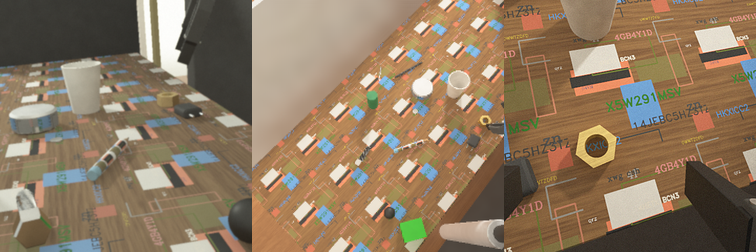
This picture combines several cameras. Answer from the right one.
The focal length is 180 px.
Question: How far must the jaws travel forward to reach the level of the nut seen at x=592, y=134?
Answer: 0.082 meters

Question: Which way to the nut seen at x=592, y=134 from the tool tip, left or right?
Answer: left

